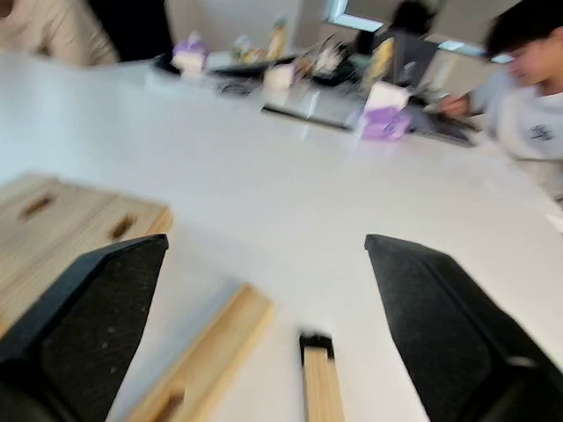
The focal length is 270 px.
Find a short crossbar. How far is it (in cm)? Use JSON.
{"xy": [322, 388], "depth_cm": 16.5}
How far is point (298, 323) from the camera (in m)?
0.21
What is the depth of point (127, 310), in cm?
7.6
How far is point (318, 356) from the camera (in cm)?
18.1
